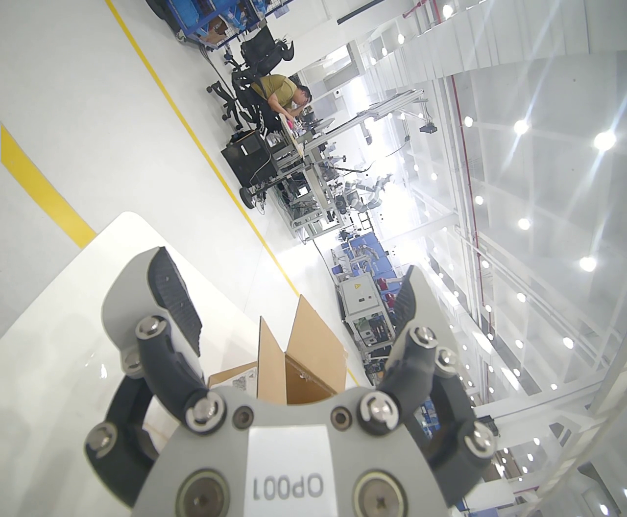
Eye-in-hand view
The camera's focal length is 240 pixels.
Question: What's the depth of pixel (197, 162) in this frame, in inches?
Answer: 84.4 inches from the camera.

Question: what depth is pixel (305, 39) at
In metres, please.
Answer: Depth: 4.782 metres.

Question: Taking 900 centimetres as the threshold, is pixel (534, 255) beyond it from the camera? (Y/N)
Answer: N

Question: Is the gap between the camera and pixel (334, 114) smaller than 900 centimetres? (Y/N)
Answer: Y

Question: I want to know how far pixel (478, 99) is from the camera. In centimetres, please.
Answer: The camera is 420.2 centimetres from pixel (478, 99).

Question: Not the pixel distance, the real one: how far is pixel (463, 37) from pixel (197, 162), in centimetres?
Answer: It's about 409.0 centimetres.

